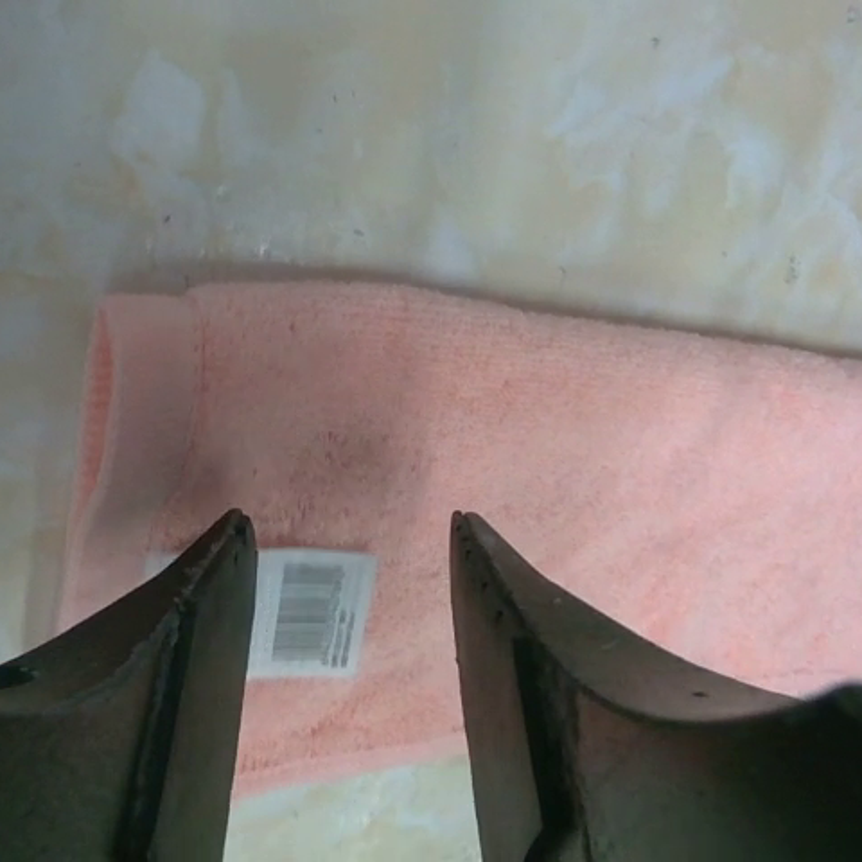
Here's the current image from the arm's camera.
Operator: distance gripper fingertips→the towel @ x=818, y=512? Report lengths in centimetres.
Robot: 19.0
